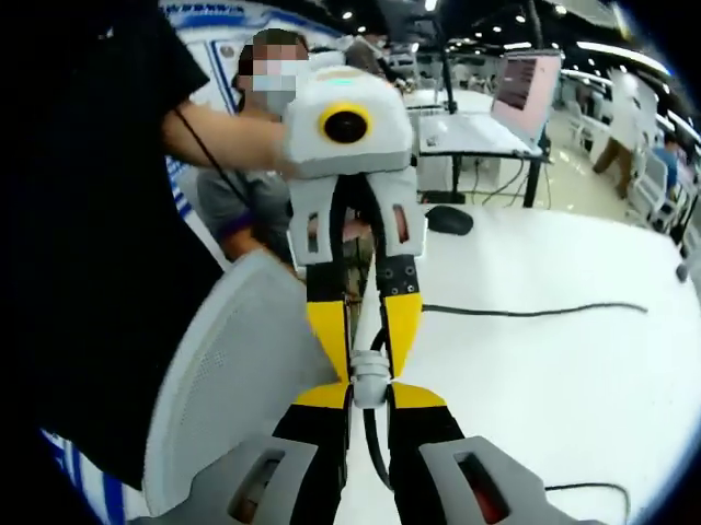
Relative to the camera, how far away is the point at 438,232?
1.417 ft

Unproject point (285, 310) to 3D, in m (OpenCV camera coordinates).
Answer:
(-0.096, 0.049, 0.282)

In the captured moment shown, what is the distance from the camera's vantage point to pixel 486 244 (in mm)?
390

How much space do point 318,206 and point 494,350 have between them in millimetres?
283

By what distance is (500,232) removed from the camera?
1.326 feet

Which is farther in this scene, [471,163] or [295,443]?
[471,163]

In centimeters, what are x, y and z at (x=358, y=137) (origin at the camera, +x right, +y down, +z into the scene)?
(-0.1, -7.0, 10.6)

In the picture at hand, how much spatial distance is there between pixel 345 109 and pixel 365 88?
15 millimetres

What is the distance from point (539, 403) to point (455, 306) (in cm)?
19.5

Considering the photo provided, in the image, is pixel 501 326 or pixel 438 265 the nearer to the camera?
pixel 501 326

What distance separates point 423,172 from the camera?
59.54 inches

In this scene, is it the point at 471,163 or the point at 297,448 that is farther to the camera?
the point at 471,163

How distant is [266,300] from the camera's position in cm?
26.4

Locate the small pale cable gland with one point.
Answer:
(370, 380)

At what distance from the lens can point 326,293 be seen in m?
0.127

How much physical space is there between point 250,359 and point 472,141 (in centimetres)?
54.8

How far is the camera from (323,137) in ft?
0.342

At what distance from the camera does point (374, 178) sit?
0.462 feet
